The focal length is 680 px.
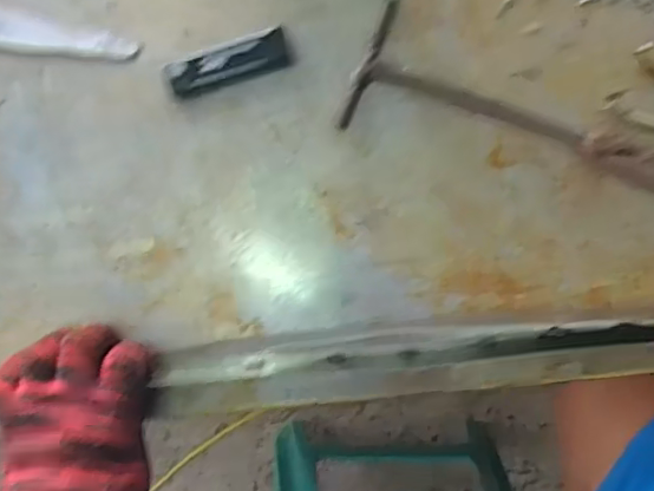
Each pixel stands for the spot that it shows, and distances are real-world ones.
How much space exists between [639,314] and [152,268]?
297mm

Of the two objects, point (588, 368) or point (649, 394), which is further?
point (649, 394)

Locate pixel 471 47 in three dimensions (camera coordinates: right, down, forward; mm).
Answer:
(82, -112, 430)

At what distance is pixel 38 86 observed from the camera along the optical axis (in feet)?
1.44

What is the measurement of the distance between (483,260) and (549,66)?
11.6 centimetres

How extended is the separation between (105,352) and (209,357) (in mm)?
68

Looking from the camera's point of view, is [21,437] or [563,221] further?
[563,221]

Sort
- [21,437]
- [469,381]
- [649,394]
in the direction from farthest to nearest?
[649,394]
[469,381]
[21,437]

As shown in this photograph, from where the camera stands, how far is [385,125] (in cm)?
43.1

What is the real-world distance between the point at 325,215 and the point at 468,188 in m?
0.09

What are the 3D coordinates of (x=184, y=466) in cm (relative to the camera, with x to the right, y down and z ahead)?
(-26.1, 40.5, 117.6)

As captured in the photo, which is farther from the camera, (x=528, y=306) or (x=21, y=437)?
(x=528, y=306)

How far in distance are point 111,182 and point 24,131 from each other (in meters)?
0.07

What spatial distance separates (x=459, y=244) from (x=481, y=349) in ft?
0.21

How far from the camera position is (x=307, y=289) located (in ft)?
1.42

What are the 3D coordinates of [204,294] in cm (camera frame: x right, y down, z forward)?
(-8.0, 3.3, 43.2)

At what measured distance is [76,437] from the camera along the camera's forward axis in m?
0.36

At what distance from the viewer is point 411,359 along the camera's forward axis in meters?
0.42

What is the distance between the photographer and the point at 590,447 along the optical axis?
0.57 meters

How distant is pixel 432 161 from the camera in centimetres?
43.2

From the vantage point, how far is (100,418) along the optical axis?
1.205 feet

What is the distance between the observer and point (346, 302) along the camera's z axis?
1.423ft

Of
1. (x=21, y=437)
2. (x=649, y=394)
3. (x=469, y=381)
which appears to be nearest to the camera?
(x=21, y=437)
